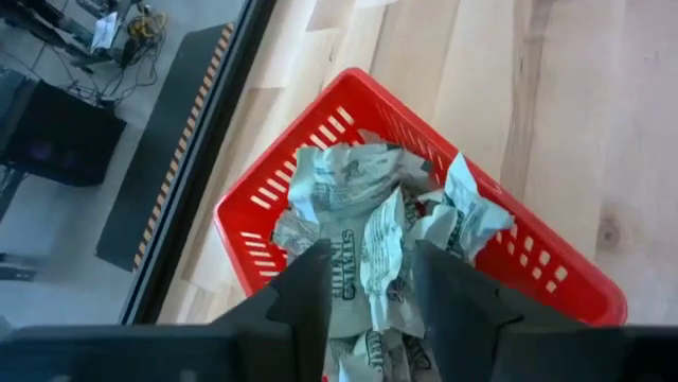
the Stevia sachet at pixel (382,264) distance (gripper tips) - 1 in.
